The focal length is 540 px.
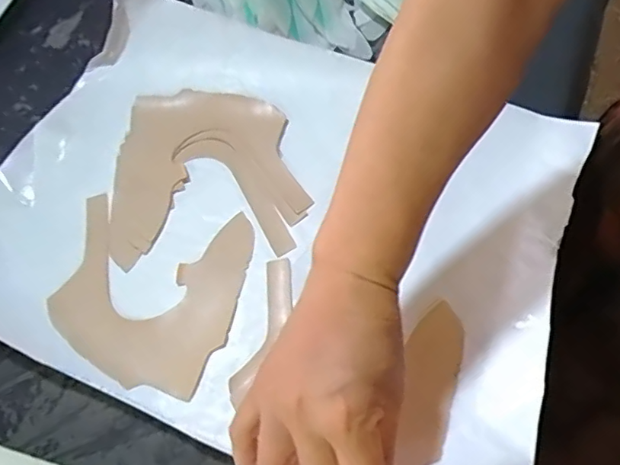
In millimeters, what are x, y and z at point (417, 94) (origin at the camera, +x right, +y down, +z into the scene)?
(56, -72, 283)

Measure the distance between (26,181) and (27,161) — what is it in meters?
0.019

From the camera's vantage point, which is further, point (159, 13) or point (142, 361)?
point (159, 13)

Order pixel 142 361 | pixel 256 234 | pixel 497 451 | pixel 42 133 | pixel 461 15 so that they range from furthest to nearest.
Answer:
pixel 42 133 → pixel 256 234 → pixel 142 361 → pixel 497 451 → pixel 461 15

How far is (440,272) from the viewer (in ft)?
1.412

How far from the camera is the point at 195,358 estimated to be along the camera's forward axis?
40.2 centimetres

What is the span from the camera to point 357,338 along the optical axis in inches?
11.31

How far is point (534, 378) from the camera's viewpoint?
0.359 meters

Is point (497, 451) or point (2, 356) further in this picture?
point (2, 356)

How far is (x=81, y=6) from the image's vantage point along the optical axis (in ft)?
1.989

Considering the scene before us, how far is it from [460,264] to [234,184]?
0.209 metres

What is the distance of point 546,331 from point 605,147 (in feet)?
0.656

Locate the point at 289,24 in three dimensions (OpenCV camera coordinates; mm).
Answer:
(-20, -209, 543)

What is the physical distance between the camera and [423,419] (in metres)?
0.357

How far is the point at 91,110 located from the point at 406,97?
0.361 m

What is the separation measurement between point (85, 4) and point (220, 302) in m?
0.402

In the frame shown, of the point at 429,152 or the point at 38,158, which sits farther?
the point at 38,158

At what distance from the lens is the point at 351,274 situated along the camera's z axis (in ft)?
0.977

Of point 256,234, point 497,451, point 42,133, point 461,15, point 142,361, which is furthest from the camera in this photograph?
point 42,133

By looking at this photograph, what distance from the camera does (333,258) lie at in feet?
0.993

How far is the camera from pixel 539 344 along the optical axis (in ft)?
1.214

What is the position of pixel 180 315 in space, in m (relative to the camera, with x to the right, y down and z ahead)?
(-0.101, 0.064, 0.422)

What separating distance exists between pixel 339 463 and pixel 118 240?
0.285 m
